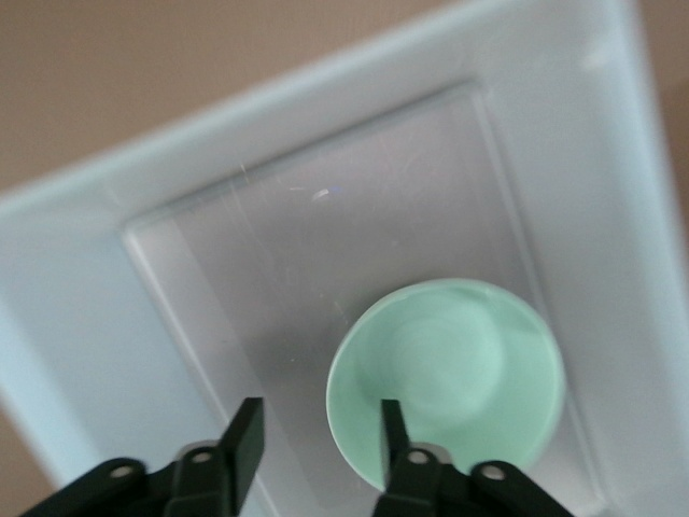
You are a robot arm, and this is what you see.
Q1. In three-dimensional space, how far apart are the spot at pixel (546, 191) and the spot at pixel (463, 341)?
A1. 0.098 m

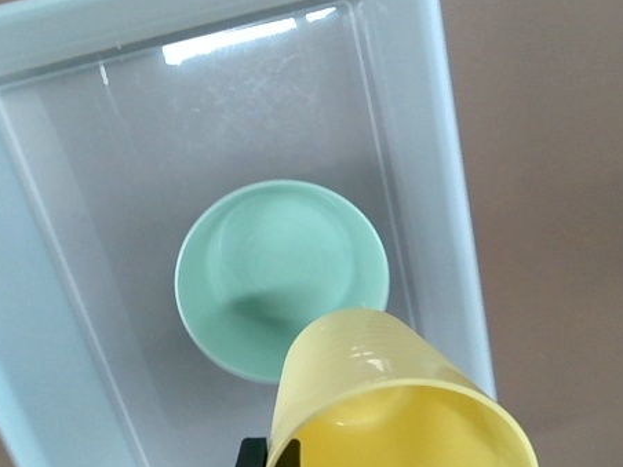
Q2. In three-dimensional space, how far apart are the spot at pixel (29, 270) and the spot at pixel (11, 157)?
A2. 0.067 m

